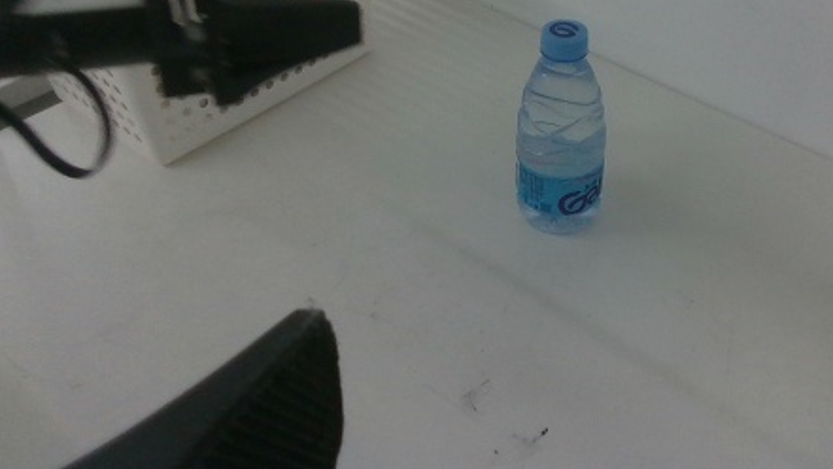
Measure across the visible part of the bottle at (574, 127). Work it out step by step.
Real span ≈ 6.1 cm
Opposite edges: (518, 127), (605, 127)
Apparent span = 605 - 518 = 87 px
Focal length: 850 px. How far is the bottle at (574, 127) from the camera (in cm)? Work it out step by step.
Distance = focal length * real span / apparent span = 850 * 6.1 / 87 = 59.6 cm
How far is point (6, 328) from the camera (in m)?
0.549
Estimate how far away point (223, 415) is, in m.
0.086
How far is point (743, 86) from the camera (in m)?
0.756
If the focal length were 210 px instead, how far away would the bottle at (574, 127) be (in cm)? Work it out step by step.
Distance = focal length * real span / apparent span = 210 * 6.1 / 87 = 14.7 cm
